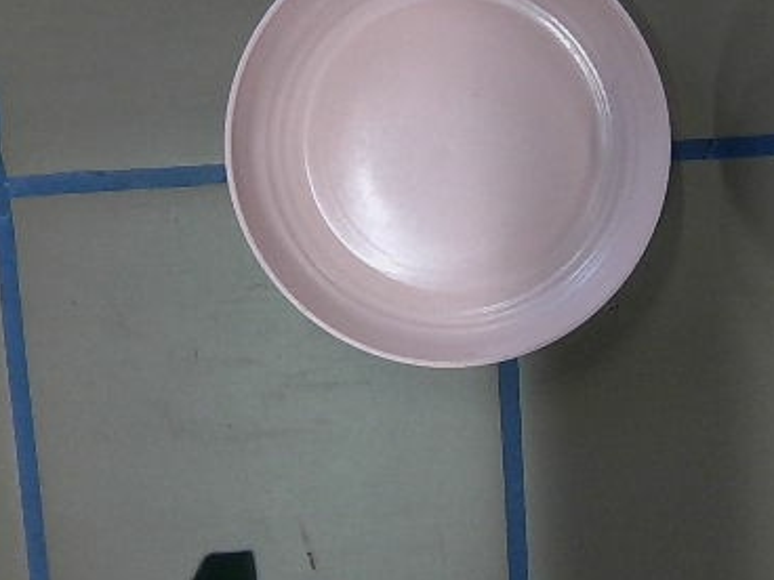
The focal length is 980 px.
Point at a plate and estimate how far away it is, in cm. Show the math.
Position in the image: (446, 131)
Edge pixels: (226, 143), (669, 143)
Apparent span = 669 − 226 = 443 px
Physical span ≈ 20.3 cm
Depth = focal length × physical span ÷ apparent span = 980 × 20.3 ÷ 443 = 44.9 cm
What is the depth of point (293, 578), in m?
0.494
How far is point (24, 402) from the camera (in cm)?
48.7
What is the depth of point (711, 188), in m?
0.466
